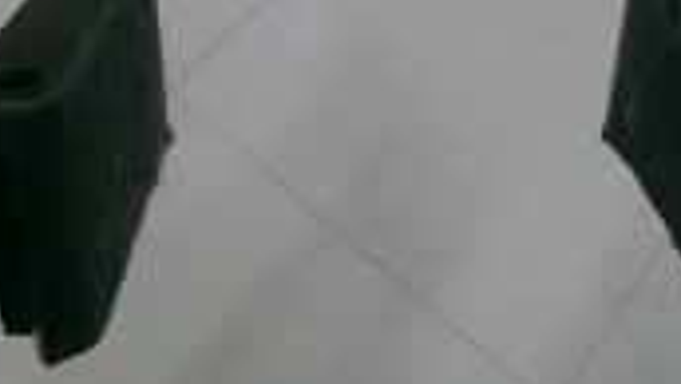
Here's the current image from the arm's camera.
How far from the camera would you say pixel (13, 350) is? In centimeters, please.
Looks like 15.1cm.
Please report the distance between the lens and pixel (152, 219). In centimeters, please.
It's about 16.1cm away.
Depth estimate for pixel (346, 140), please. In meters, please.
Roughly 0.169m from the viewpoint.
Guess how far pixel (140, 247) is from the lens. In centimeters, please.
Its depth is about 15.9cm.
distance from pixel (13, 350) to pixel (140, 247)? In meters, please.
The distance is about 0.027m.
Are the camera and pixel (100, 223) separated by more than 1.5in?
yes
